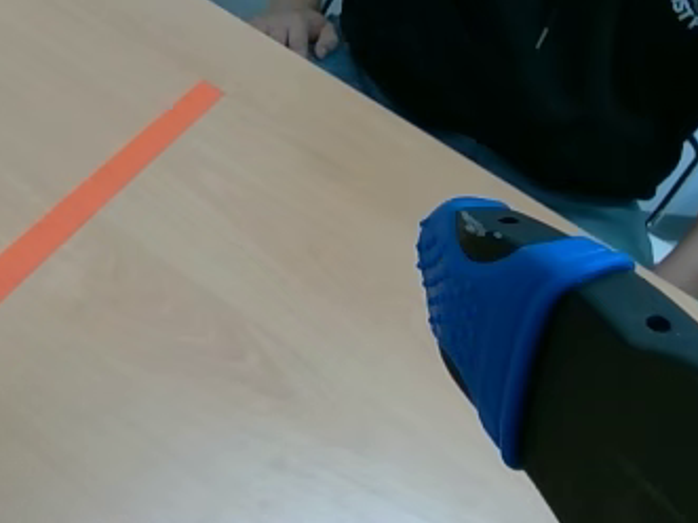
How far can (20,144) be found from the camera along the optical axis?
47.3 cm

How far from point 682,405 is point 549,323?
2.3 cm

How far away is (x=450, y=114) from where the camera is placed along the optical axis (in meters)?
0.867

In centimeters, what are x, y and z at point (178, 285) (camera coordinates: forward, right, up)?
(46.0, -9.7, -1.4)

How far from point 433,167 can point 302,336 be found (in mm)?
212

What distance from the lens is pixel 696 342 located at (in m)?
0.086

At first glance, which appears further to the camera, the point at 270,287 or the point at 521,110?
the point at 521,110

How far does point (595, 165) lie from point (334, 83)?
337 millimetres

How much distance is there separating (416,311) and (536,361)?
42.2 centimetres

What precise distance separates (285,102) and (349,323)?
195mm

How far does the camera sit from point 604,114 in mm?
823

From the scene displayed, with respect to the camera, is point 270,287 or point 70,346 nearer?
point 70,346

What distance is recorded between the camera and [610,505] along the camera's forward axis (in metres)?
0.094

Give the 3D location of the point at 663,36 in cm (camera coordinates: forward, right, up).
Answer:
(76.0, 28.0, 20.2)

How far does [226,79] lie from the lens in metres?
0.594

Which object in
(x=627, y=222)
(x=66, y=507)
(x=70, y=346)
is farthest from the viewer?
(x=627, y=222)

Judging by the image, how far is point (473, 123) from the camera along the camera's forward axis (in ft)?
2.825

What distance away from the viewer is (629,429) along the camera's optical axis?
3.53 inches

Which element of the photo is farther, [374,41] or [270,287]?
[374,41]

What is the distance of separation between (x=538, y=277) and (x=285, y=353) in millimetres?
370

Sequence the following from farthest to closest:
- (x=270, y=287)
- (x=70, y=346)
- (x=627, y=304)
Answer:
(x=270, y=287) > (x=70, y=346) > (x=627, y=304)

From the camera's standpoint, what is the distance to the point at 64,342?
16.04 inches

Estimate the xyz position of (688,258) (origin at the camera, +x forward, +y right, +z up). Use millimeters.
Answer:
(847, 329, 5)
